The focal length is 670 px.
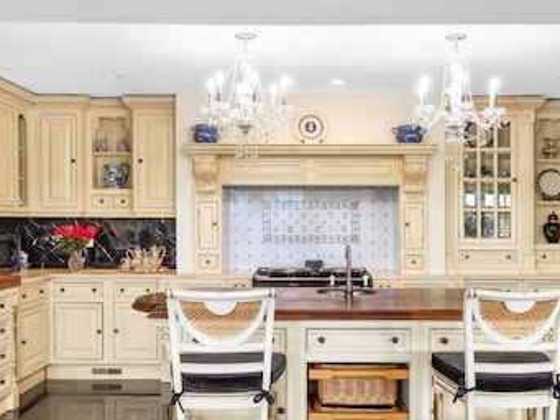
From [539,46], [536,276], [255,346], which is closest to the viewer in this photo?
[255,346]

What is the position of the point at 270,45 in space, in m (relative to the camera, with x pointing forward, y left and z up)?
(4.28, 0.06, 1.04)

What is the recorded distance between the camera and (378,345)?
126 inches

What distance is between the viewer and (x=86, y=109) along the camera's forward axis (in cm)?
614

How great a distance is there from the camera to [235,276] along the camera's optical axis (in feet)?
18.3

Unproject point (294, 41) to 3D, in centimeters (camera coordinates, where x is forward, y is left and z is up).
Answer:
(420, -9, 104)

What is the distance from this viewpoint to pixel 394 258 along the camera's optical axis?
20.0 ft

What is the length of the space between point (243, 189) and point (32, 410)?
8.45ft

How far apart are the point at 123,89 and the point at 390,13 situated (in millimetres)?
3910

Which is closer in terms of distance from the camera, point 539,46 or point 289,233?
point 539,46

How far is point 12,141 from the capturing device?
5719mm

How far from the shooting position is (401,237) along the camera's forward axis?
575 centimetres

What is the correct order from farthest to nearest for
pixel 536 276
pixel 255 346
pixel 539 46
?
1. pixel 536 276
2. pixel 539 46
3. pixel 255 346

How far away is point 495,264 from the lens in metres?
5.82

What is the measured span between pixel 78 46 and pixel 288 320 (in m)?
2.38

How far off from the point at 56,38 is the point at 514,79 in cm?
333

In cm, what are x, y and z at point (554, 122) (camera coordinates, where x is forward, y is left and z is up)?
(619, -254, 81)

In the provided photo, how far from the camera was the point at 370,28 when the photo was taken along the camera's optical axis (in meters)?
3.92

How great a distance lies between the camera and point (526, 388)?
2678mm

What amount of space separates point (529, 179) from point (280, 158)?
2.19 m

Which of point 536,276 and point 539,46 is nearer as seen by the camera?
point 539,46

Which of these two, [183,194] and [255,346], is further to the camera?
[183,194]

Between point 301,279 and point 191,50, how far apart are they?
2032 mm
